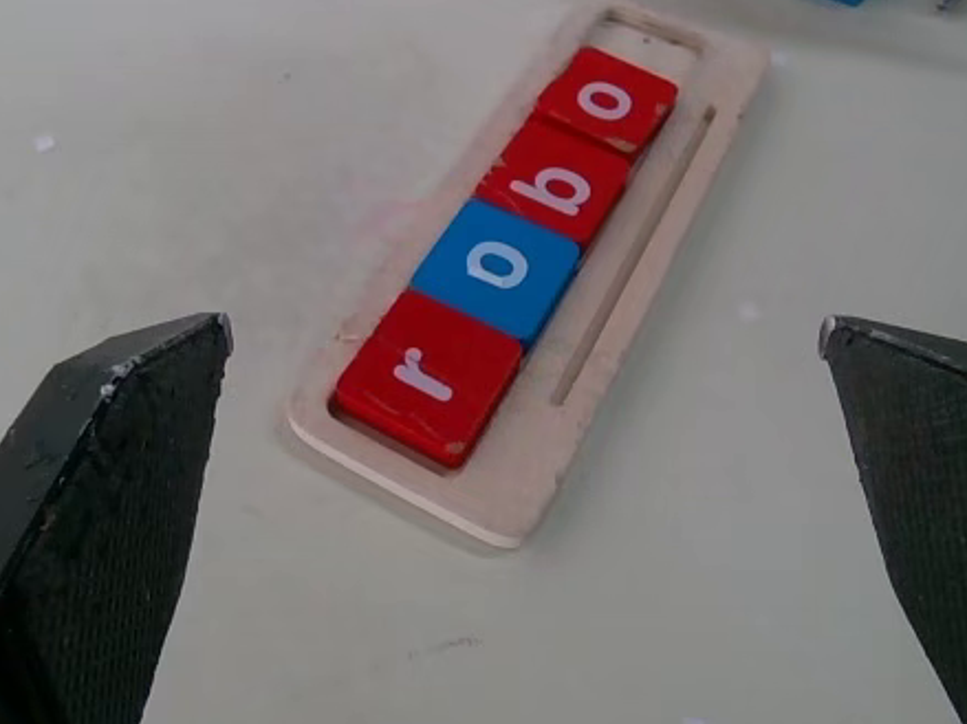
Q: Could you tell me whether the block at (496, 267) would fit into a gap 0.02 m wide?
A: no
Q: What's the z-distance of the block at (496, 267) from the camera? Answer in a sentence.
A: I'd say 0.204 m.
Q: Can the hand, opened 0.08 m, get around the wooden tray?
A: yes
